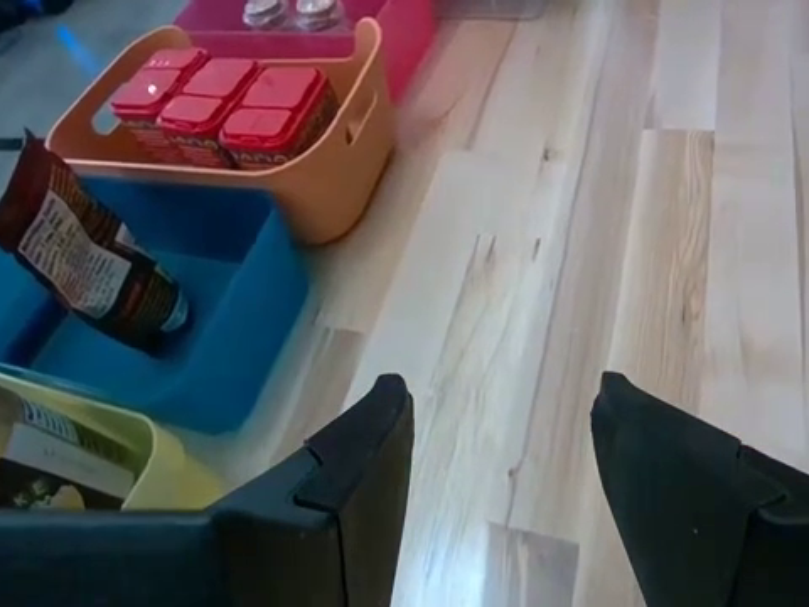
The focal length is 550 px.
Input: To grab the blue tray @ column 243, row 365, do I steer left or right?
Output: Left
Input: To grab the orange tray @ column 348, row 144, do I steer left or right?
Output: Left
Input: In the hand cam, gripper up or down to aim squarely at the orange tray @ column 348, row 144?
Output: Up
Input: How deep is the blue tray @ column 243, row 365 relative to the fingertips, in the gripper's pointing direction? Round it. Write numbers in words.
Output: Sixteen centimetres
